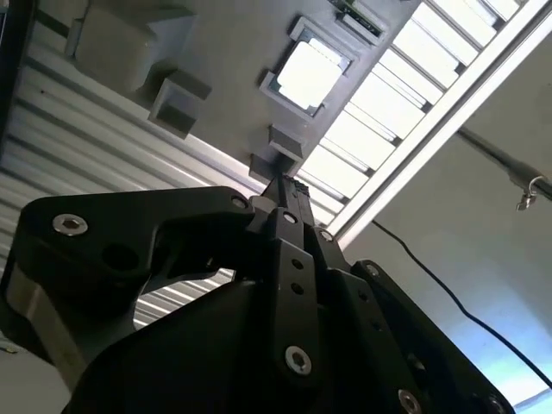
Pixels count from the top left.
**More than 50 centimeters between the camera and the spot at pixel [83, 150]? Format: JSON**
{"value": false}

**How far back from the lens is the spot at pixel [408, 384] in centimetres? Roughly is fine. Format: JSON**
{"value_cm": 7}

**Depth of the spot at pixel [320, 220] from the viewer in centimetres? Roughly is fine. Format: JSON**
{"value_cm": 38}

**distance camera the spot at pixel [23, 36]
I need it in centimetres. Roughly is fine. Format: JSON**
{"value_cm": 26}

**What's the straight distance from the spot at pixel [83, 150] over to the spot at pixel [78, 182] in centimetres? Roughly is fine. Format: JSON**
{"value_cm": 4}

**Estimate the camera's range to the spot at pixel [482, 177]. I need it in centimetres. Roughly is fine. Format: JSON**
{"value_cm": 126}

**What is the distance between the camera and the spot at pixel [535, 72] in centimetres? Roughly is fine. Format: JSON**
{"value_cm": 109}

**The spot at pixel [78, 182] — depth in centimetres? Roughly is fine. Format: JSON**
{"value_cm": 35}

